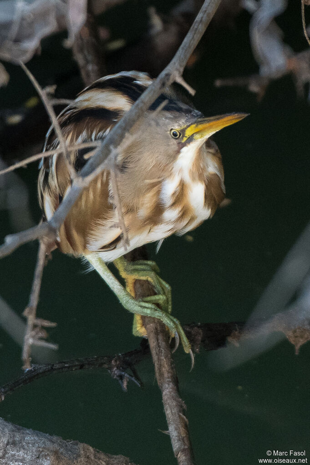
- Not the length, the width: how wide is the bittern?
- About 113 millimeters
